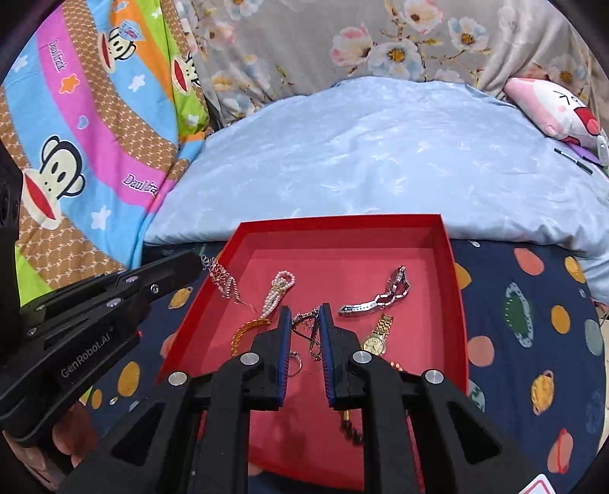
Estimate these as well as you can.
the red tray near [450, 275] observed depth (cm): 17.4
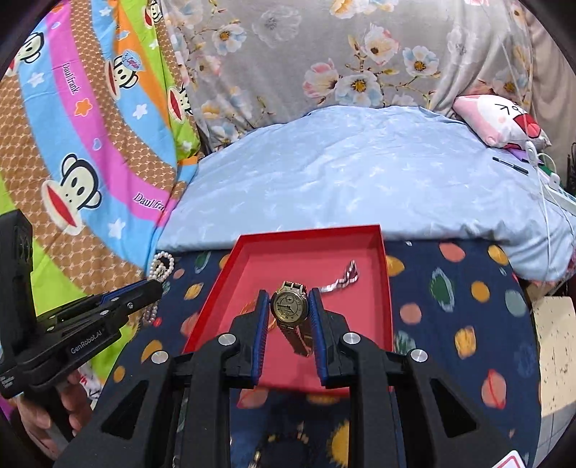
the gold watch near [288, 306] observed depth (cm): 11.8
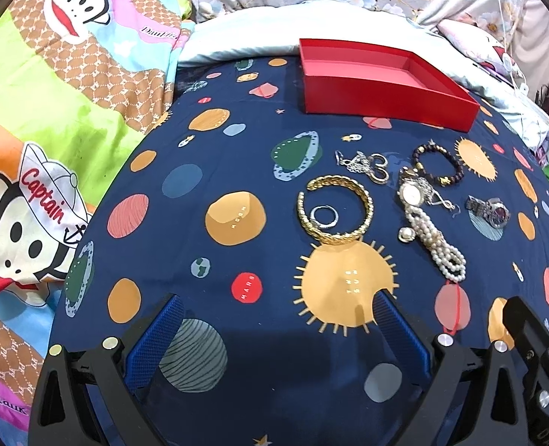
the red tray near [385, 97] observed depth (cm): 21.1
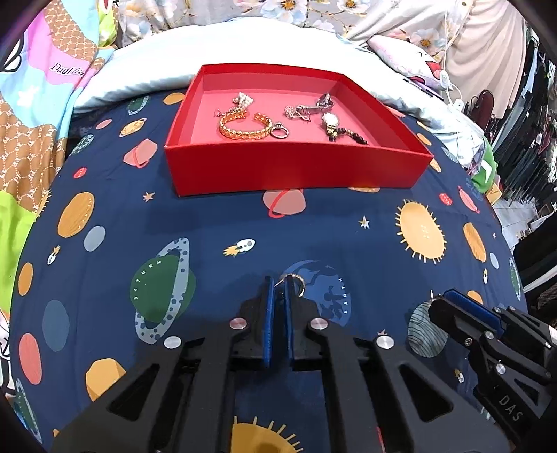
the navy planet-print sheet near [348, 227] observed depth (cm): 16.6
